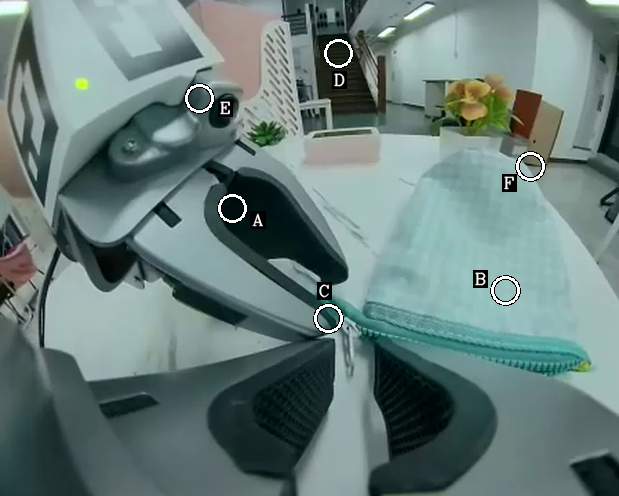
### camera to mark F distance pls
about 169.4 cm

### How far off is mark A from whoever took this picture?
about 13.7 cm

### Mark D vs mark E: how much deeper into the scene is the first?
about 349.3 cm

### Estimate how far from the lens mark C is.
about 11.9 cm

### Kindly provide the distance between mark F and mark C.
about 350.0 cm

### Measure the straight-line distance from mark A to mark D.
about 559.3 cm

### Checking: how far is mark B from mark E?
about 20.6 cm

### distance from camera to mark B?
about 9.0 cm

